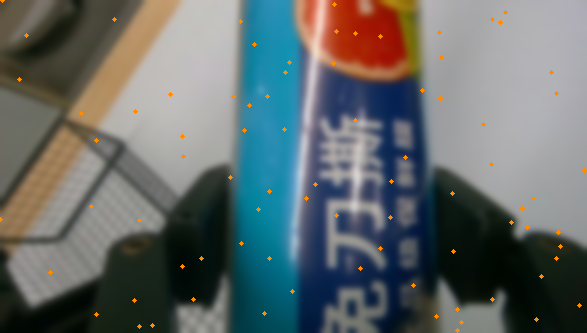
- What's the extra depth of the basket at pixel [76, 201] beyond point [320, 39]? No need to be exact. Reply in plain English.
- Compared with point [320, 39], the basket at pixel [76, 201] is farther from the lens by 295 mm.
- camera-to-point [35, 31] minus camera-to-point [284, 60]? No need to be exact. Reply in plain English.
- Relative to the camera, point [35, 31] is deeper than point [284, 60] by 1238 mm.
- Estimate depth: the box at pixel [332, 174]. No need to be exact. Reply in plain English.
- From the lens, the box at pixel [332, 174] is about 65 mm away.
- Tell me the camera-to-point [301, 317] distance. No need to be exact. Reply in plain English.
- From the viewpoint of this photo, point [301, 317] is 60 mm away.
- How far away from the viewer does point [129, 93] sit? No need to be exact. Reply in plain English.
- Point [129, 93] is at a depth of 385 mm.
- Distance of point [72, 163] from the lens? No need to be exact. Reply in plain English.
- From the lens, point [72, 163] is about 384 mm away.
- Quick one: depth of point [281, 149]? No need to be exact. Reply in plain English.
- Point [281, 149] is at a depth of 68 mm.
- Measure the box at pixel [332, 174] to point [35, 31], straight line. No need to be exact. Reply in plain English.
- The straight-line distance between the box at pixel [332, 174] and point [35, 31] is 1788 mm.
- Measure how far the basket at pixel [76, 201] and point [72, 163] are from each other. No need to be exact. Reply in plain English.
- The distance from the basket at pixel [76, 201] to point [72, 163] is 55 mm.
